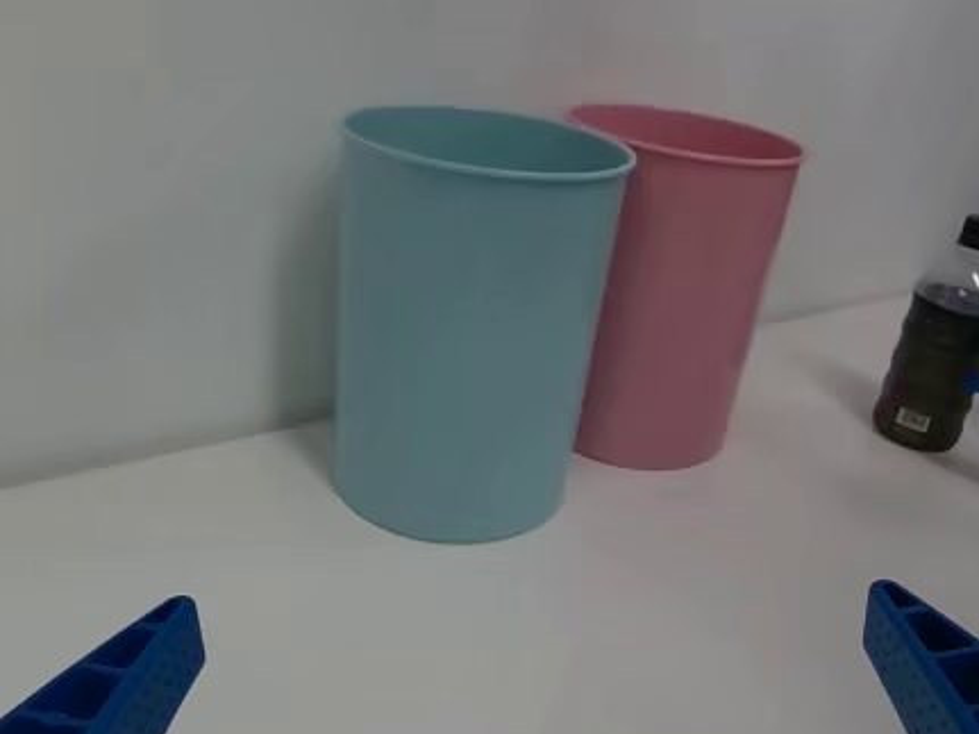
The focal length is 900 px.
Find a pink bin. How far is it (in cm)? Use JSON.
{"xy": [698, 235], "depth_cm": 53.2}
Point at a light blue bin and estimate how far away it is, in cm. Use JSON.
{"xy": [471, 285], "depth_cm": 42.5}
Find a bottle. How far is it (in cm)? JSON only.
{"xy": [955, 317], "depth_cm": 65.8}
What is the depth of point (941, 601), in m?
0.513
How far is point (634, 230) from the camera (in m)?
0.534
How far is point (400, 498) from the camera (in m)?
0.483
